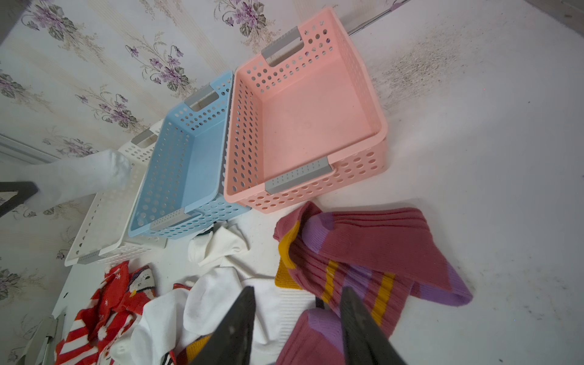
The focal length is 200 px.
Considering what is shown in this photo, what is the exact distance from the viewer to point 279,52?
0.41 m

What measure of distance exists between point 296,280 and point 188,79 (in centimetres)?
52.4

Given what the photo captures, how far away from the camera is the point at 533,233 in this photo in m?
0.18

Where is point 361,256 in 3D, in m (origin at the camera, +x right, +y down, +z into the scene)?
(0.067, 0.069, 0.202)

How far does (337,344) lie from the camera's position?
0.650 feet

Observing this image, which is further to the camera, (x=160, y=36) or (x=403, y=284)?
(x=160, y=36)

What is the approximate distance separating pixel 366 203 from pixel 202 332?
26.7cm

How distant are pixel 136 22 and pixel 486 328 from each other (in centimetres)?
68.8

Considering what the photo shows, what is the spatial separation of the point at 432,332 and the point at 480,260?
0.08 m

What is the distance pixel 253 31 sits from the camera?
45.1cm

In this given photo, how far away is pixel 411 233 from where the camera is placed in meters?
0.20

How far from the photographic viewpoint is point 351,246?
21.2 cm

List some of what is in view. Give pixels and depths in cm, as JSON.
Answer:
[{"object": "maroon socks", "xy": [380, 247], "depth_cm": 20.4}]

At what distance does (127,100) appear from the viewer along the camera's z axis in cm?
54.3

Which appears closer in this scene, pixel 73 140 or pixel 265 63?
pixel 265 63

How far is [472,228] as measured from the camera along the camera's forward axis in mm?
202

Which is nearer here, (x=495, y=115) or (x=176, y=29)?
(x=495, y=115)

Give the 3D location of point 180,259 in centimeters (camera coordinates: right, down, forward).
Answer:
(-21.2, 13.6, 38.3)
